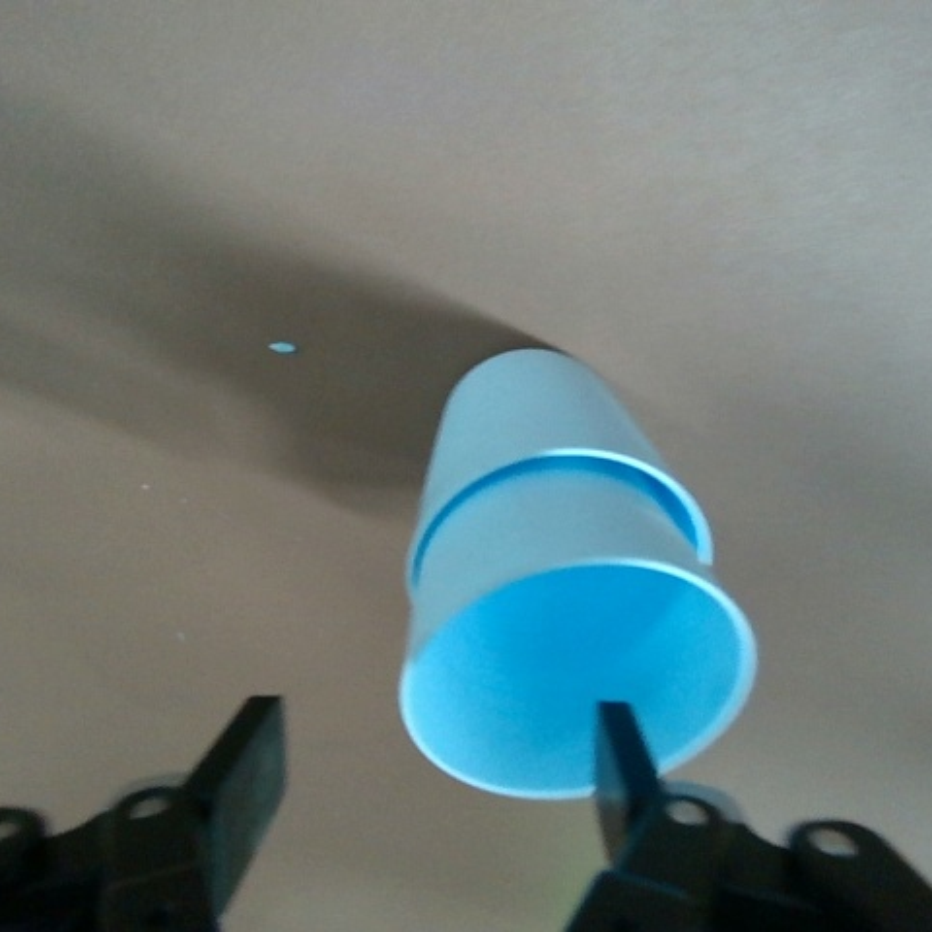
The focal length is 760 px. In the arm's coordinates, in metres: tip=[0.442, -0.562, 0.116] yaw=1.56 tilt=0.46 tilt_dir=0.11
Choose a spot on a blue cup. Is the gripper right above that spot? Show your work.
Blue cup: at (593, 620)
Going straight down, the gripper lands at: (438, 752)
Gap right in the picture ≈ 0.041 m
Gap up in the picture ≈ -0.001 m
Picture right, in the arm's axes = (cos(yaw), sin(yaw)) = (cos(1.56), sin(1.56)) = (0.011, 1.000)
Picture up, in the arm's axes = (-sin(yaw), cos(yaw)) = (-1.000, 0.011)
Move = gap right * picture right + gap up * picture up = 0.041 * (0.011, 1.000) + (-0.001) * (-1.000, 0.011) = (0.001, 0.041) m
New position = tip + move = (0.442, -0.562) + (0.001, 0.041) = (0.443, -0.521) m
Length of the move = sqrt(0.001^2 + 0.041^2) = 0.041 m
Lined up (within 0.02 m)? 0.041 >= 0.02, so no
